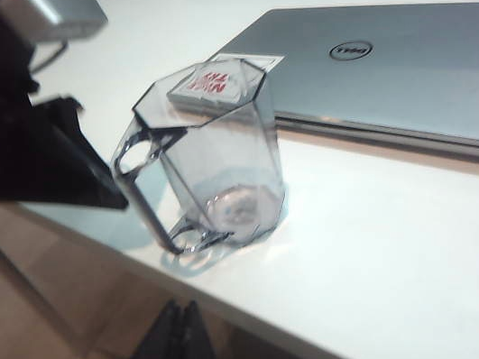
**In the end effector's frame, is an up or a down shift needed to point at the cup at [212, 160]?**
To aim directly at the cup at [212, 160], the end effector must shift, in its own frame, down.

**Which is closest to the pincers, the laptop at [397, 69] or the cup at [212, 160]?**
It's the cup that's closer.

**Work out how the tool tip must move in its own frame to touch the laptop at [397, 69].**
It's 0.153 m right, 0.037 m down and 0.282 m forward.

